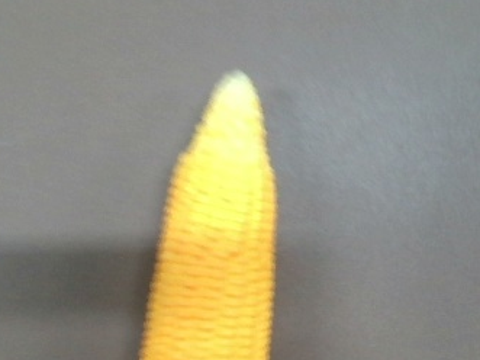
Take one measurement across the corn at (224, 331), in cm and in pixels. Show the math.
Real size ≈ 4.6 cm
Edges: (146, 321), (268, 337)
Size in the image = √((268 − 146)² + (337 − 321)²) = 123 px
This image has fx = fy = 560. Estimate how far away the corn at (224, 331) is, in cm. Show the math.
Distance from the camera = focal length × real size / size in the image = 560 × 4.6 / 123 = 20.9 cm
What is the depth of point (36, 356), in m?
0.238
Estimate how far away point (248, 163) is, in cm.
20.4
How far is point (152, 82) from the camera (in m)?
0.231
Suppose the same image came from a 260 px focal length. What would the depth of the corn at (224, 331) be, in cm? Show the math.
Distance from the camera = focal length × real size / size in the image = 260 × 4.6 / 123 = 9.7 cm
